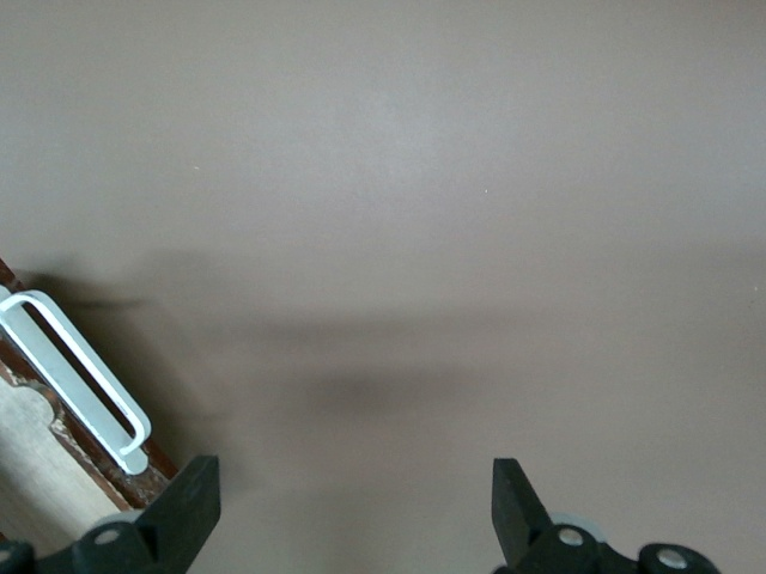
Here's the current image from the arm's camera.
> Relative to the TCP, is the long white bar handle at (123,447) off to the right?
no
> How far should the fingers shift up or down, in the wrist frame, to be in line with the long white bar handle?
down by 122 millimetres
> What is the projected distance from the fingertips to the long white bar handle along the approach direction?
226 millimetres
